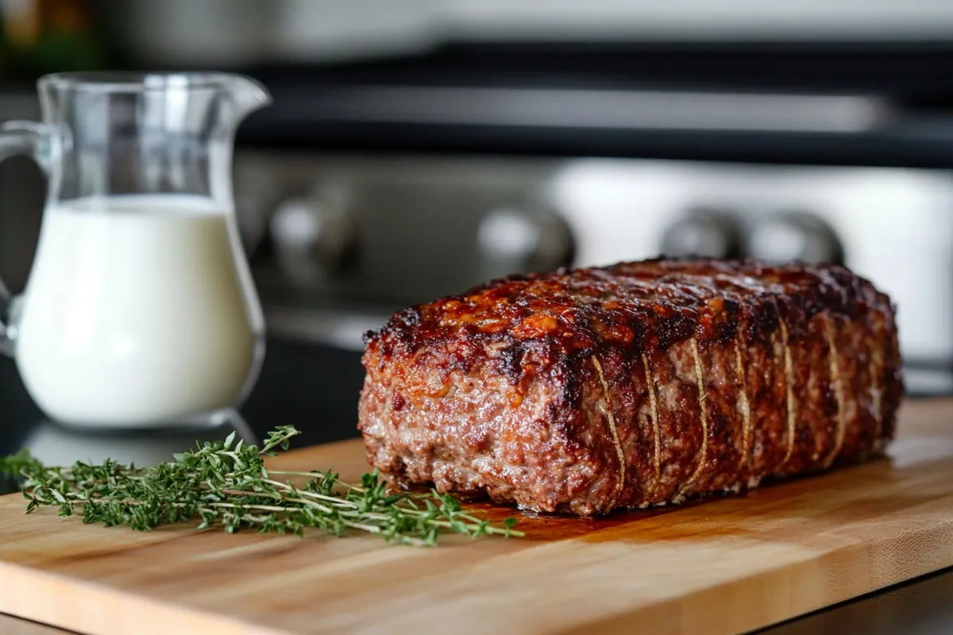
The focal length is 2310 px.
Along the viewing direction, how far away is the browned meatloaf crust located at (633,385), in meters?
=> roughly 0.769 meters
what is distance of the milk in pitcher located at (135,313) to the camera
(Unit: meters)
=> roughly 0.879 meters
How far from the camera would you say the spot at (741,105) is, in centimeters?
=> roughly 130.8 centimeters
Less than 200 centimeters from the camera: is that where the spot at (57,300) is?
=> yes
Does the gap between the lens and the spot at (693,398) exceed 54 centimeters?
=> yes
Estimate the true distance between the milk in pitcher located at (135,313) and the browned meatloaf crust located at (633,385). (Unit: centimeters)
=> roughly 21.4 centimeters
